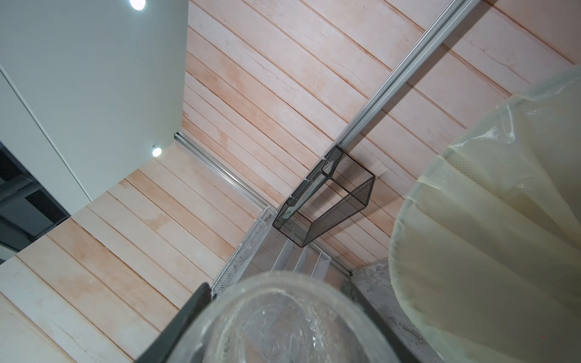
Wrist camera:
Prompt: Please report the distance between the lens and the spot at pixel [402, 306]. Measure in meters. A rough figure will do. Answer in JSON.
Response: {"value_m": 0.18}

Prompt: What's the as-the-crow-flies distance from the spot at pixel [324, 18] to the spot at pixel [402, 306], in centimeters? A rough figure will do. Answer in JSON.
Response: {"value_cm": 50}

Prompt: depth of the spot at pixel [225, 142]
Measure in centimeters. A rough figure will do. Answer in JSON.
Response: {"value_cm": 80}

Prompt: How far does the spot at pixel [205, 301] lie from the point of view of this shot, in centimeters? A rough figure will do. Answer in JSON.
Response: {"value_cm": 8}

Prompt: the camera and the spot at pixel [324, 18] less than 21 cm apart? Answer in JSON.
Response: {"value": false}

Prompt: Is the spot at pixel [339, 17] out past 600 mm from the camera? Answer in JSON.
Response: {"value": false}

